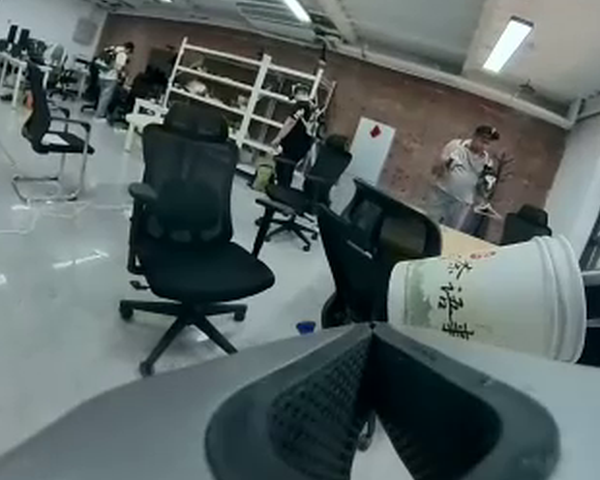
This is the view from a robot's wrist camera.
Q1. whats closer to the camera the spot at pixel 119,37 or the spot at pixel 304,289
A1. The spot at pixel 304,289, by the look of it.

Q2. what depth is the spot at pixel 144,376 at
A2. 1.16 m.

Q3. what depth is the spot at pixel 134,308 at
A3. Looks like 1.40 m.

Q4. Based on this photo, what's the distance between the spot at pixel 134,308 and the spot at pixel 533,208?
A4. Approximately 3.57 m.

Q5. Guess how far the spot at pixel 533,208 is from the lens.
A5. 2.54 m.

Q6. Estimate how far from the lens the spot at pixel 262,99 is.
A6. Depth: 4.85 m.

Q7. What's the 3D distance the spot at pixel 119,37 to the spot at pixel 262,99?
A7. approx 4.48 m

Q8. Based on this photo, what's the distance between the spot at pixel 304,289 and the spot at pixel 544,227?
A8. Estimated: 2.55 m.

